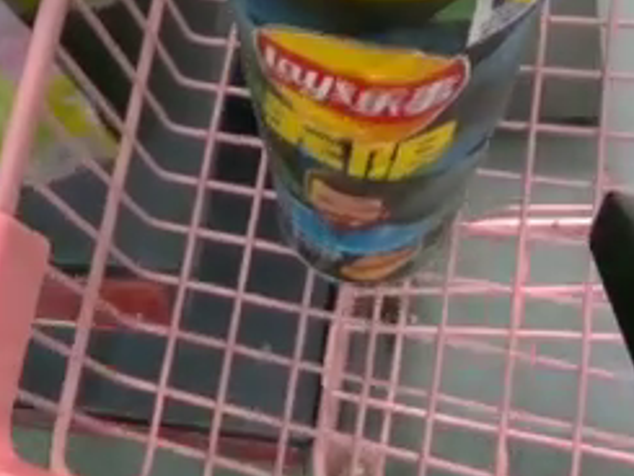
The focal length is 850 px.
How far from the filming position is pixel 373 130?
187 mm

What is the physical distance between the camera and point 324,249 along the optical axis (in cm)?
28.4

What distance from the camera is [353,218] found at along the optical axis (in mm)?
247

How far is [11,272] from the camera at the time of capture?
22.3 cm

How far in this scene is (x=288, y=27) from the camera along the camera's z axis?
6.10 inches

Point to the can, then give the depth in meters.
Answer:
(394, 71), 0.161 meters

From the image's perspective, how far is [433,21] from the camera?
0.145 meters

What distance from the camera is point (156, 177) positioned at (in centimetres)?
47.1

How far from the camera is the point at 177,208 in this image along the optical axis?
1.510ft
